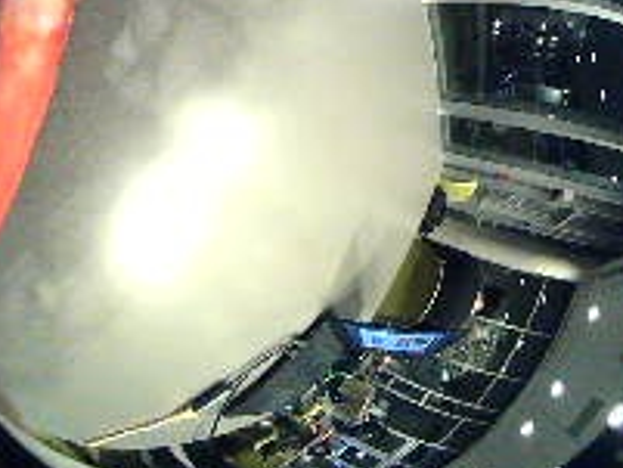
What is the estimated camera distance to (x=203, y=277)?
0.188m

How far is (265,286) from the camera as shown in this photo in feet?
0.852

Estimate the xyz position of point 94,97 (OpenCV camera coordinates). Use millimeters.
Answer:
(-108, -52, 72)

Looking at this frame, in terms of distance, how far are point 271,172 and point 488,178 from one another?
3.535m

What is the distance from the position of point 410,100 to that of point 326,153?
0.821 feet

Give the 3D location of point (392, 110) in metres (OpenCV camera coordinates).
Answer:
(0.127, -0.176, 0.305)

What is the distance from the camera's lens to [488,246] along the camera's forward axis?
3.692 metres

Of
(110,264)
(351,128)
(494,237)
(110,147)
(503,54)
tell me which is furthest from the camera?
(494,237)

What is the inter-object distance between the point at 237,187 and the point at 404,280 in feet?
3.401

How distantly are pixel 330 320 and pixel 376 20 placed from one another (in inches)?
18.32

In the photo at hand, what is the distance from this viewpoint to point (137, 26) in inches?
2.51

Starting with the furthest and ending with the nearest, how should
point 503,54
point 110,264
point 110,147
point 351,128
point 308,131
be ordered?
point 503,54 > point 351,128 > point 308,131 > point 110,264 > point 110,147

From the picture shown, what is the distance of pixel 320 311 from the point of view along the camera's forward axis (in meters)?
0.420

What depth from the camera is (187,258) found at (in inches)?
6.61

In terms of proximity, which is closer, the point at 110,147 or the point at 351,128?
the point at 110,147

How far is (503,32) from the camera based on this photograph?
179.0 centimetres

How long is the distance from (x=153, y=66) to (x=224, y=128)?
0.061m

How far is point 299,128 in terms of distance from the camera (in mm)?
184

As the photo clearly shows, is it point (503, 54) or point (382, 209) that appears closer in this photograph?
point (382, 209)

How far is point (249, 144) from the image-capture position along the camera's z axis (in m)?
0.156

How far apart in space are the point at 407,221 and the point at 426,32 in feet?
1.593

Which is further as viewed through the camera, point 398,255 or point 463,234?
point 463,234

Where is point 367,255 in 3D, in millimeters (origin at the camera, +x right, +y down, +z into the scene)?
(108, 46, 475)
